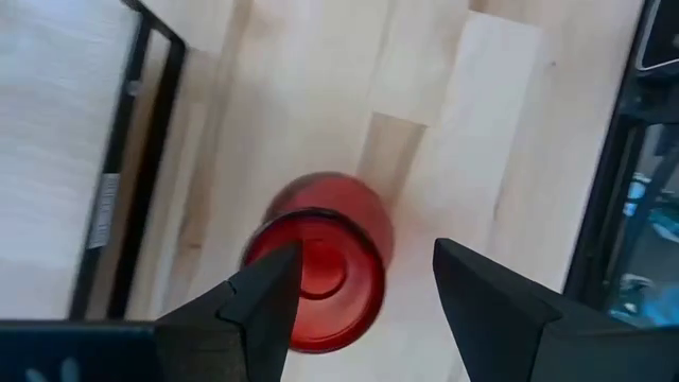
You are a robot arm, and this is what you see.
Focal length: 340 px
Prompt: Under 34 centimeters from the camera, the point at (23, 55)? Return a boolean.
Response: True

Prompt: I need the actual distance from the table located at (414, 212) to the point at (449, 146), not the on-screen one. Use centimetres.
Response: The estimated distance from the point at (449, 146) to the table located at (414, 212) is 4.3 centimeters.

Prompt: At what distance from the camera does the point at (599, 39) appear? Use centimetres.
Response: By my estimate, the point at (599, 39) is 19.4 centimeters from the camera.

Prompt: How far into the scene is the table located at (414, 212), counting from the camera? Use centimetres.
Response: The depth at the table located at (414, 212) is 20.0 centimeters.

